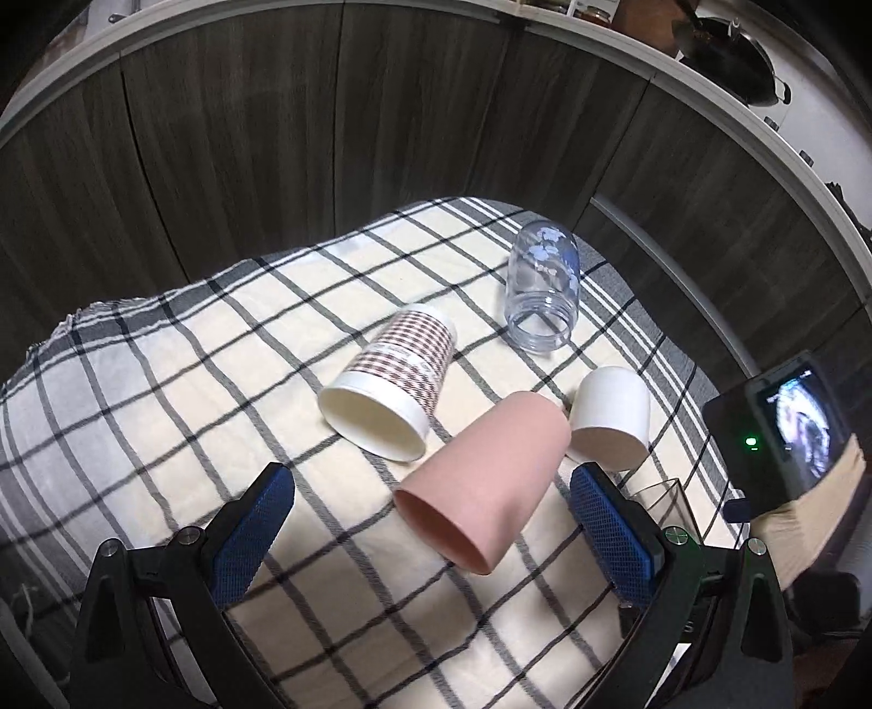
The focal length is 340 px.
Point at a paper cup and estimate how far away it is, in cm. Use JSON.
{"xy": [380, 404], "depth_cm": 17.2}
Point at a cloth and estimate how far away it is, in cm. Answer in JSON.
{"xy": [150, 412], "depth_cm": 19.7}
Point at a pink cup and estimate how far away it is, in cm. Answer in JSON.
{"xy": [470, 498], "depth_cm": 15.3}
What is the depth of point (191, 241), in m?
0.537
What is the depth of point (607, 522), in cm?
7.8
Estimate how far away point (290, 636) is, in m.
0.150
